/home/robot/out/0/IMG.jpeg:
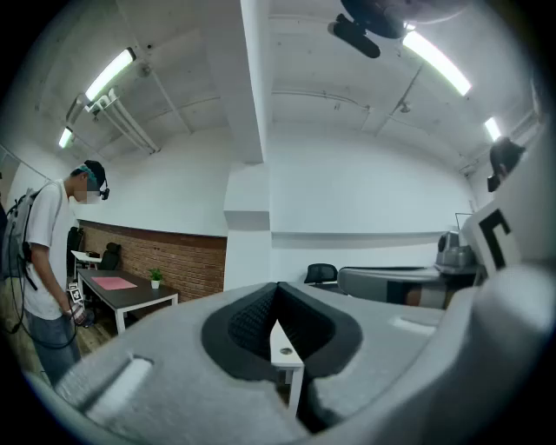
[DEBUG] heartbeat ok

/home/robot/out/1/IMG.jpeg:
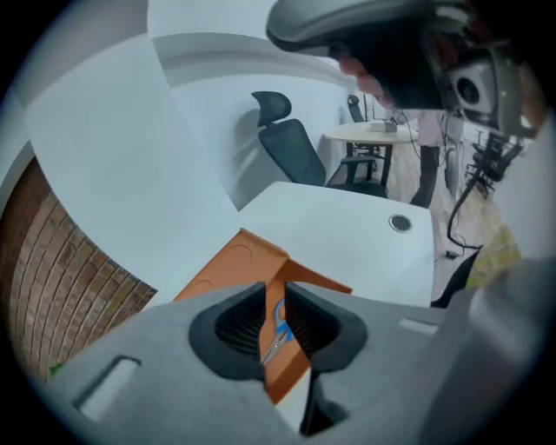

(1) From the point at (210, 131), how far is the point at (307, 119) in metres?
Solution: ~0.8 meters.
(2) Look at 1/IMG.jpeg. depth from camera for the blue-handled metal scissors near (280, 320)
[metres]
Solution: ~0.2 meters.
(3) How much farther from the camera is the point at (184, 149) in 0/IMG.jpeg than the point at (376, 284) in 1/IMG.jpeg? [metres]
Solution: 1.4 meters.
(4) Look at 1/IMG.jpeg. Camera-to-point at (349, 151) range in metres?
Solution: ~1.1 meters.
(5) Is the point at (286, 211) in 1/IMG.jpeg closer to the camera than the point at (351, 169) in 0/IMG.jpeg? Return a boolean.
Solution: True
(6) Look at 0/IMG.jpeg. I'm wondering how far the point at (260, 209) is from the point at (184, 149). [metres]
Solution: ~1.7 meters.
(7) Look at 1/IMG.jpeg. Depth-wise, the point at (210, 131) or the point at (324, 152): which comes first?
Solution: The point at (210, 131).
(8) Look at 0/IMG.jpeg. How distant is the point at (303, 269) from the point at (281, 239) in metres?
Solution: ~0.4 meters.
